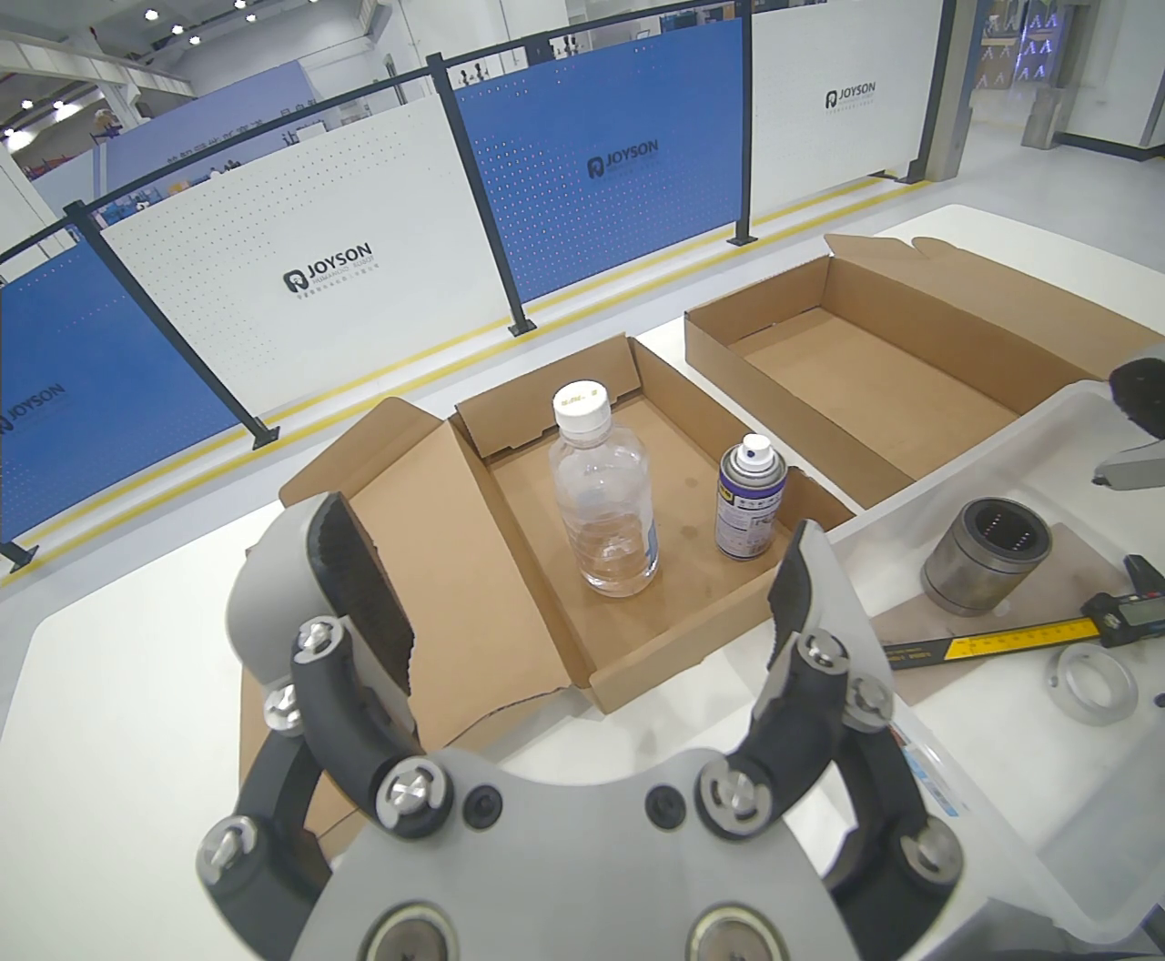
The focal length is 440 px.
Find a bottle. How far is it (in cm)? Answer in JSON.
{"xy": [604, 490], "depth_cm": 25.8}
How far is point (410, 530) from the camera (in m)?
0.381
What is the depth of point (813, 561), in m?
0.104
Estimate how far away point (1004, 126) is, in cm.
289.9
